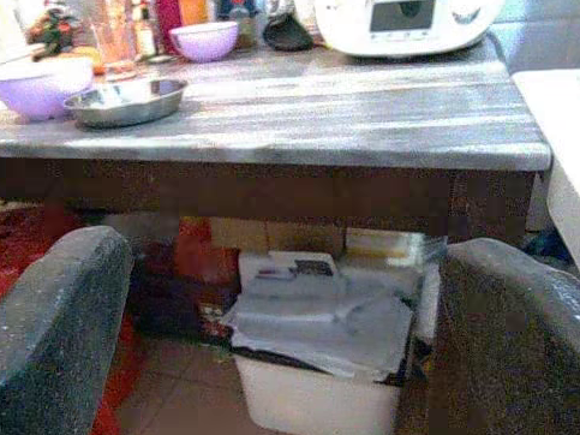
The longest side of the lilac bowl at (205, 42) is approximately 12.1 centimeters.
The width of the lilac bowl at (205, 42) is 6.8 centimeters.
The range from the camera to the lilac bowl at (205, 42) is 92.1 centimeters.
